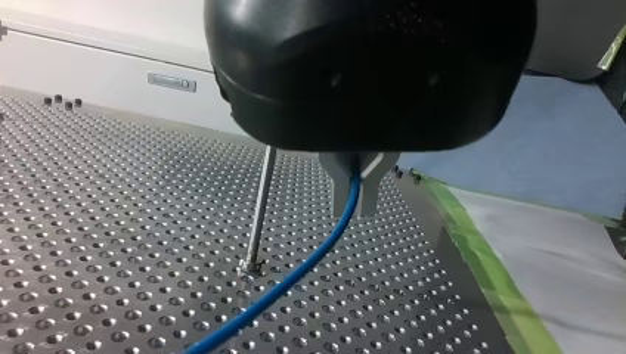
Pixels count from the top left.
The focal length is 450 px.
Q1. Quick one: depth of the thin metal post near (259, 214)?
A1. approximately 0.329 metres

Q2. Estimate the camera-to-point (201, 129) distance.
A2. approximately 0.690 metres

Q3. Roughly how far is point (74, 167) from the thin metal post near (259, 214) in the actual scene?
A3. approximately 0.239 metres

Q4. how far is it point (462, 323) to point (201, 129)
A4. approximately 0.496 metres

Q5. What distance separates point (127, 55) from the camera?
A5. approximately 1.084 metres

